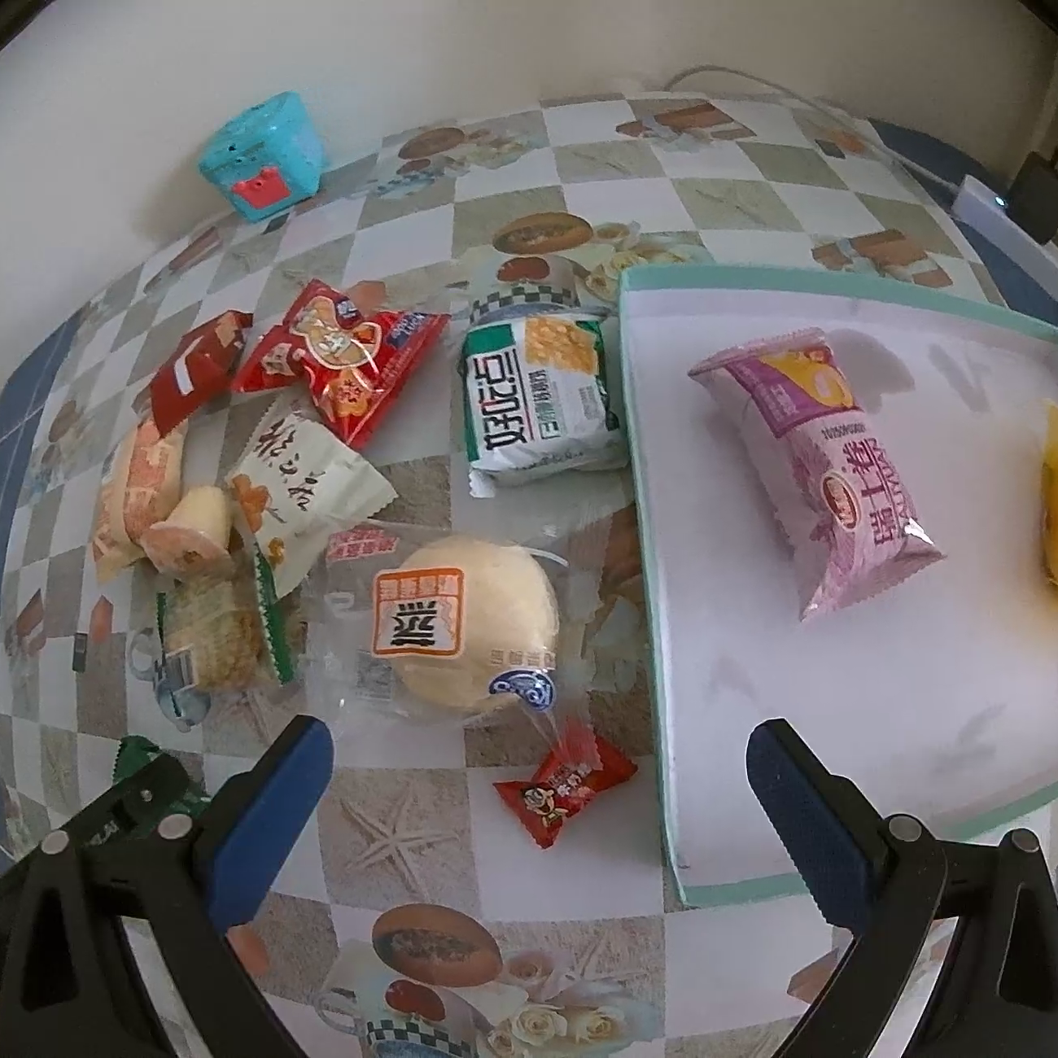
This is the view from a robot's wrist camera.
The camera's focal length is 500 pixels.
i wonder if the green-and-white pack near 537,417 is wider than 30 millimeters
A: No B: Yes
B
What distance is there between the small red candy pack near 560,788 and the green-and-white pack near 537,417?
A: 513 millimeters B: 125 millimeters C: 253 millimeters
B
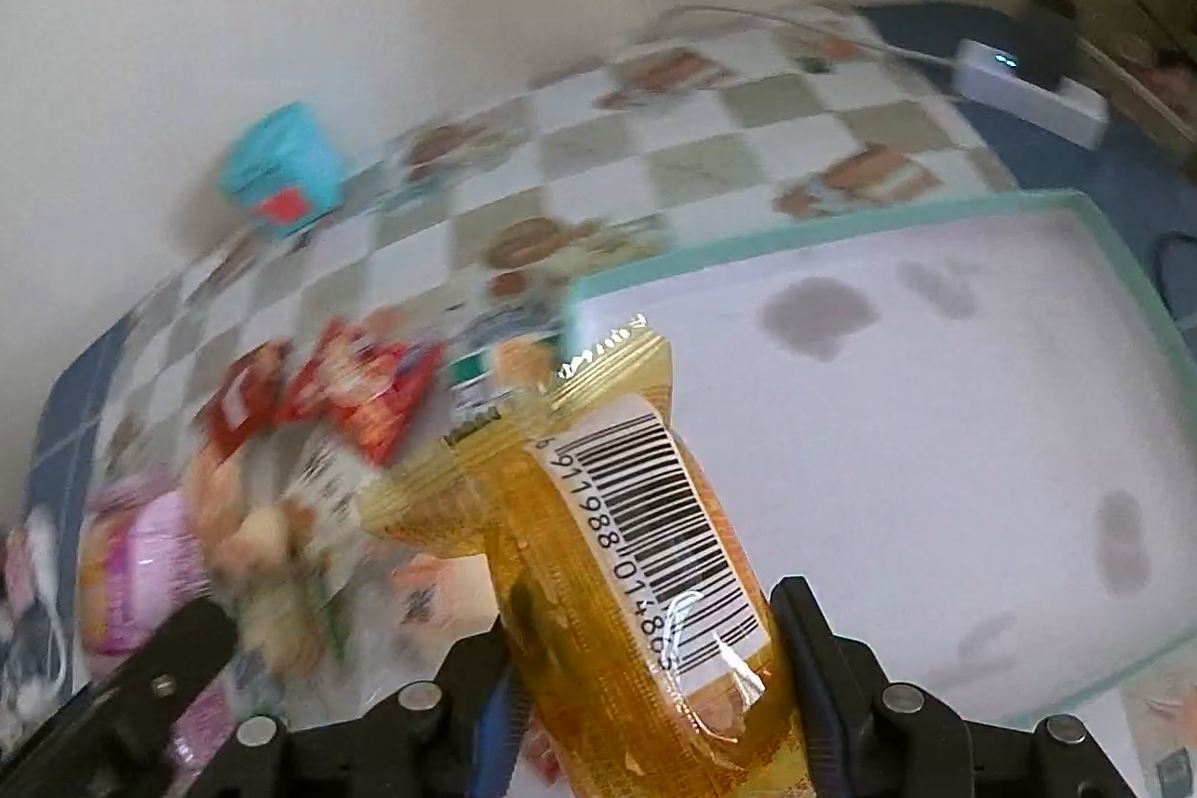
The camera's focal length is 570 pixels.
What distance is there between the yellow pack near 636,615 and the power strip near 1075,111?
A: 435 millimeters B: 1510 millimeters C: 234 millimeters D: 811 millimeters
A
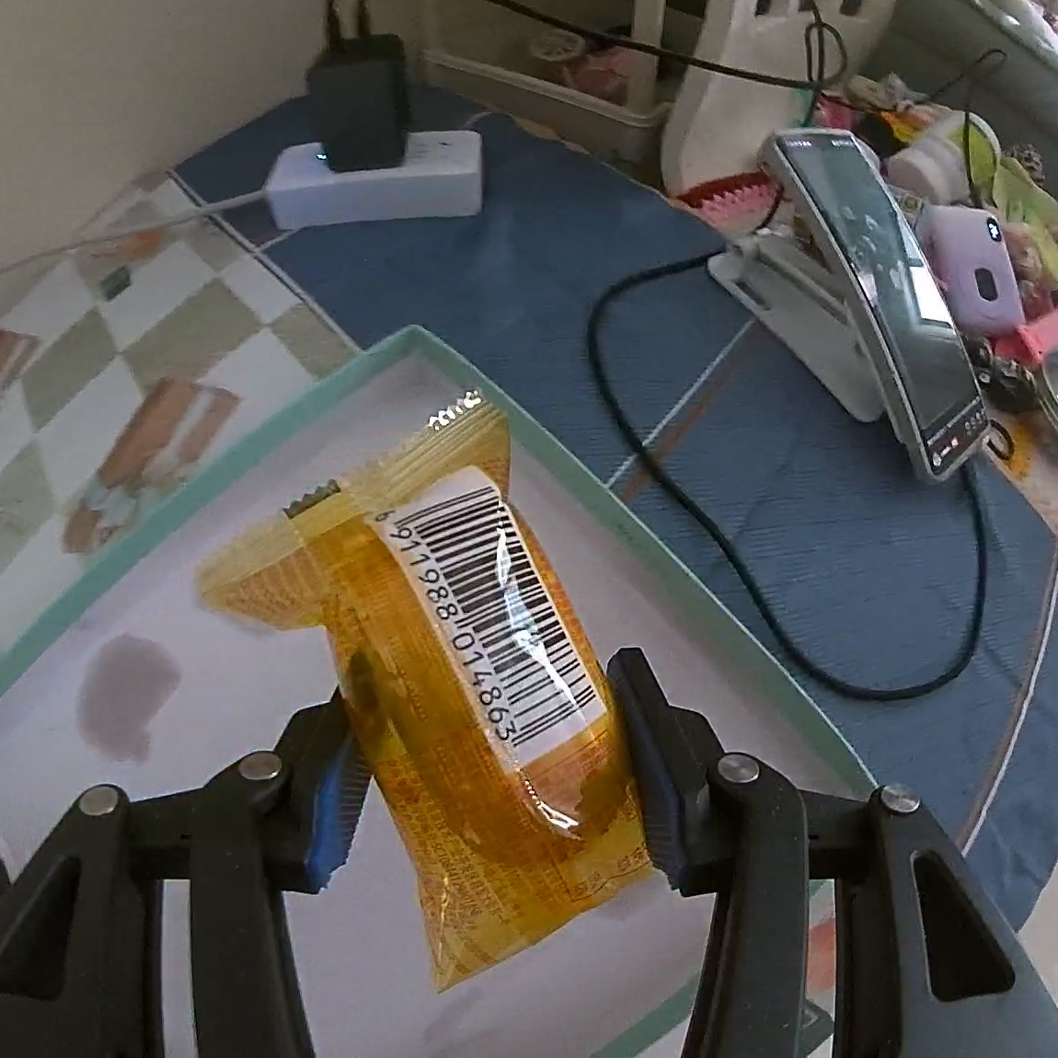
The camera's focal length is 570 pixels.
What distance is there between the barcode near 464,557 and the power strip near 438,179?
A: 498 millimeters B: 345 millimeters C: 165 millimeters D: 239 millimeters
D
